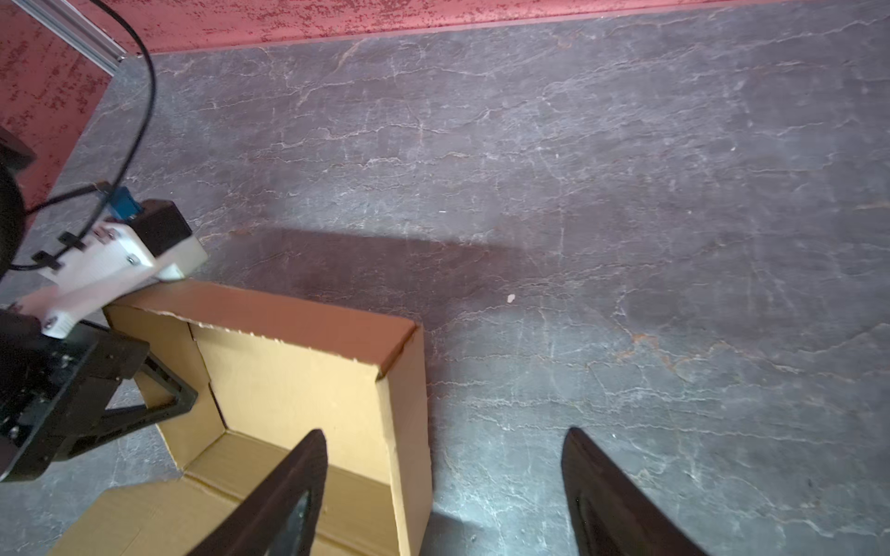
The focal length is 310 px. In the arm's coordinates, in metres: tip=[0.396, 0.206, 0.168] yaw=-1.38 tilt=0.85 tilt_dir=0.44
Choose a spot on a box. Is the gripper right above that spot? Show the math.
Box: pixel (289, 365)
Spot straight below the gripper: (491, 413)
Offset right in the picture ~ -0.134 m
Offset up in the picture ~ 0.031 m
Picture right, in the arm's axes = (cos(yaw), sin(yaw)) = (cos(-1.38), sin(-1.38)) = (0.190, -0.982)
Picture up, in the arm's axes = (-sin(yaw), cos(yaw)) = (0.982, 0.190)
Move = offset right * picture right + offset up * picture up = -0.134 * (0.190, -0.982) + 0.031 * (0.982, 0.190) = (0.005, 0.137) m
Goal = tip + move = (0.396, 0.206) + (0.005, 0.137) = (0.401, 0.343) m
Length of the move = sqrt(0.005**2 + 0.137**2) = 0.137 m
Lined up (within 0.02 m)? 0.137 >= 0.02, so no
